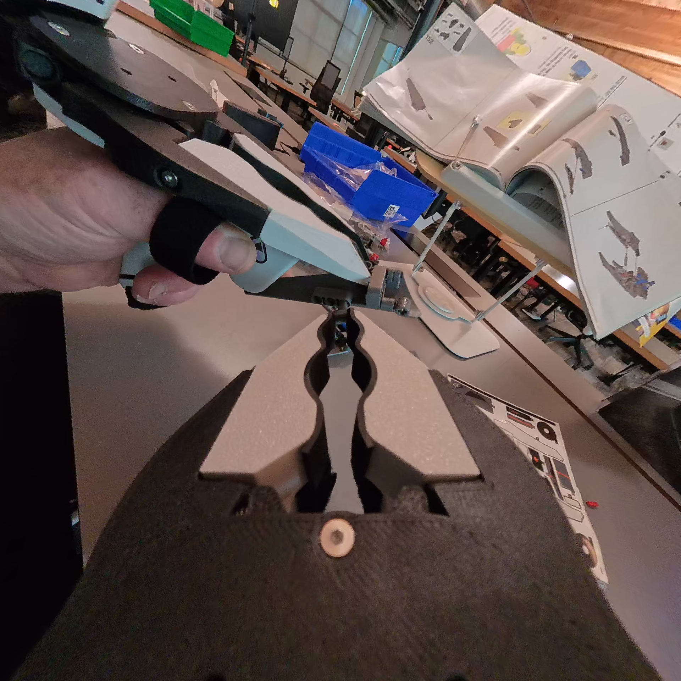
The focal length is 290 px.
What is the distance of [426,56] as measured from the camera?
1.366 feet

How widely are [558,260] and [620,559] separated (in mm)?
313

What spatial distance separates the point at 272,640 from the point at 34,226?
0.558ft

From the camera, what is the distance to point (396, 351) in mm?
103

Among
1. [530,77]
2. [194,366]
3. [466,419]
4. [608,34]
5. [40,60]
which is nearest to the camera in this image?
[466,419]

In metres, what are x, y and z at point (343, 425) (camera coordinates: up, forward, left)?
(-0.068, 0.231, -0.002)

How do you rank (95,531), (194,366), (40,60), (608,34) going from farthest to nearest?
1. (608,34)
2. (194,366)
3. (95,531)
4. (40,60)

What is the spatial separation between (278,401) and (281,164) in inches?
5.68

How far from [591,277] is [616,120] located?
208mm

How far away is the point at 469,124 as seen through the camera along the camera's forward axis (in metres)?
0.394

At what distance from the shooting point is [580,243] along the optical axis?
1.014 ft

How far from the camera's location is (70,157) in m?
0.115

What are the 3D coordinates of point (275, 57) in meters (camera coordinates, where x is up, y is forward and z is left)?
(4.952, 4.996, 1.144)

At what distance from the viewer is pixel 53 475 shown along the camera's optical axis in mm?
135

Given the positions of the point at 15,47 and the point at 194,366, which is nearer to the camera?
the point at 15,47

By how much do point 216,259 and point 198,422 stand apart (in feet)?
0.286

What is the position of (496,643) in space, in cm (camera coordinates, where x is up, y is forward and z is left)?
(-4.1, 3.9, -2.1)

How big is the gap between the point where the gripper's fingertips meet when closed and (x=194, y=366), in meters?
0.124

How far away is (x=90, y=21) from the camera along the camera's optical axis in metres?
0.120

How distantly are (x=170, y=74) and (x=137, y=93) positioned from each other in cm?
5.0

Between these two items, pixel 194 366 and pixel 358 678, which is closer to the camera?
pixel 358 678

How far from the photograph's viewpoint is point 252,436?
7.2 cm

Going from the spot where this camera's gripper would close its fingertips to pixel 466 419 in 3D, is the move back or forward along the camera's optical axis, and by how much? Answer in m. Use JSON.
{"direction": "back", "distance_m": 0.075}

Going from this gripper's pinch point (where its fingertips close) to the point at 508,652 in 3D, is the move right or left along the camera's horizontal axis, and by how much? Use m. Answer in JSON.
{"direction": "right", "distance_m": 0.022}

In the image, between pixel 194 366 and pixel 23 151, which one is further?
pixel 194 366

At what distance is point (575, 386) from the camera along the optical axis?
527 mm

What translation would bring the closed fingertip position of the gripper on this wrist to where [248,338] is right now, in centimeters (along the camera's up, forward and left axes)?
(-1.3, 9.6, 8.1)
